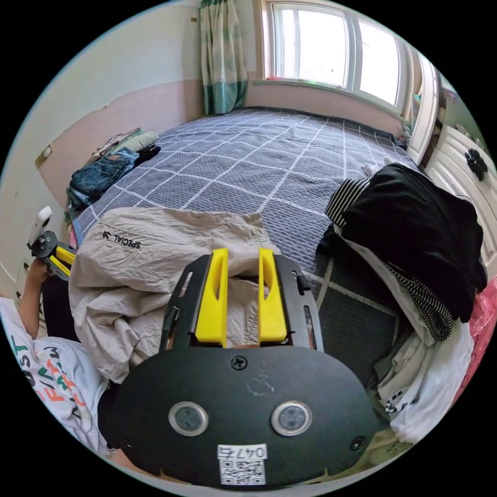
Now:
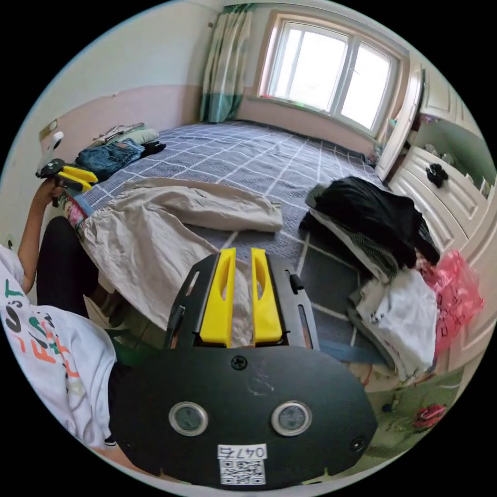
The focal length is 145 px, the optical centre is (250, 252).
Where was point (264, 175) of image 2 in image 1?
[271, 168]
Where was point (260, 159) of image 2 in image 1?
[267, 147]
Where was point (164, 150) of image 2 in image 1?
[159, 154]
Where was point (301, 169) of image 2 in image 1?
[321, 154]
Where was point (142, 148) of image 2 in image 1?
[136, 156]
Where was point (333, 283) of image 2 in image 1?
[357, 348]
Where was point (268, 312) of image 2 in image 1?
moved
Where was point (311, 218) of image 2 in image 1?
[337, 238]
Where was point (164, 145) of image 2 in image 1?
[159, 148]
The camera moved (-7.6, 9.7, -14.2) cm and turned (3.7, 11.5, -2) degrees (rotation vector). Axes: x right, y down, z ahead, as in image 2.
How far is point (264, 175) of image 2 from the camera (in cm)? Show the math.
In image 1: (271, 168)
Lens distortion: too large to triangulate
Depth ≈ 60.9 cm
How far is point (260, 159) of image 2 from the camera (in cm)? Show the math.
In image 1: (267, 147)
Lens distortion: too large to triangulate
Depth ≈ 72.2 cm
